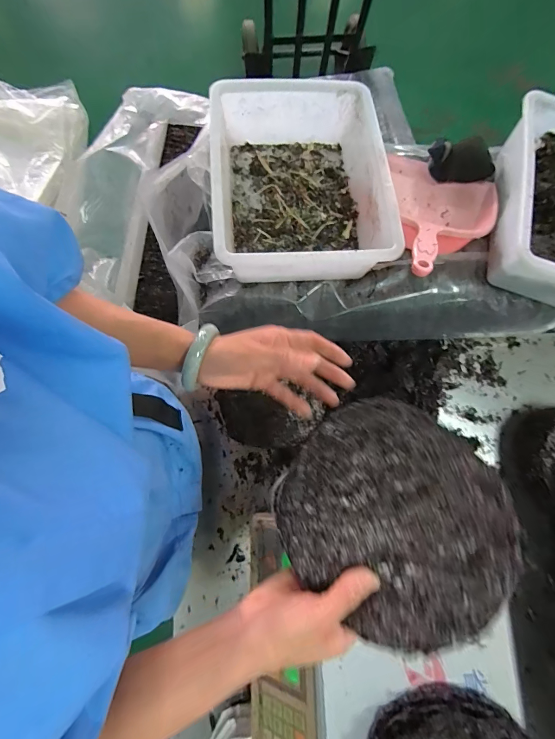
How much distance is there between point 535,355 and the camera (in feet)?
2.571

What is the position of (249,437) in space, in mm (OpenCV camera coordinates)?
(-52, 125, 689)

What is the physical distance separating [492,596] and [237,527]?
0.490 m

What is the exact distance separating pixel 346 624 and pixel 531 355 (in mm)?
712

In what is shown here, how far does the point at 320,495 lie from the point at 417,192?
1.948 ft

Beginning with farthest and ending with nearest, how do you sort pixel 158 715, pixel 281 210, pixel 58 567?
1. pixel 281 210
2. pixel 158 715
3. pixel 58 567

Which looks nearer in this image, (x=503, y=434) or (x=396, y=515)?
(x=396, y=515)

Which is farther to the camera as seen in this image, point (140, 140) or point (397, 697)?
point (140, 140)

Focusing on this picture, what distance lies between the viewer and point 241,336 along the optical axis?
1.221 ft

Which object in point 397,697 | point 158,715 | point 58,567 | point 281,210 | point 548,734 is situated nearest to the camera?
point 58,567

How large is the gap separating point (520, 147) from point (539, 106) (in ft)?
0.316

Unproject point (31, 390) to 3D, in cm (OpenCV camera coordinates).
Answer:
(-15.8, 1.3, 23.2)

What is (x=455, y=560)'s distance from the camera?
0.323m

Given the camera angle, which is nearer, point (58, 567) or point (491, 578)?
point (58, 567)

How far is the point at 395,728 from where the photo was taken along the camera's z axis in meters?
0.406

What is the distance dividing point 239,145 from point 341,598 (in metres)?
0.735

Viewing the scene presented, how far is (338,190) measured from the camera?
66.5 centimetres

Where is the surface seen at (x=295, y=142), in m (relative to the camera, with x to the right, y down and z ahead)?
(0.036, -0.448, 0.688)

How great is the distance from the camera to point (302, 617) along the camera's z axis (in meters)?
0.304

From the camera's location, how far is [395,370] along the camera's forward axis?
736 mm

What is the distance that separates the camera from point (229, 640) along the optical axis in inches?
12.19

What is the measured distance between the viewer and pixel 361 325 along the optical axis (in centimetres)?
66.7

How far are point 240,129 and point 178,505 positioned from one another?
0.661 meters
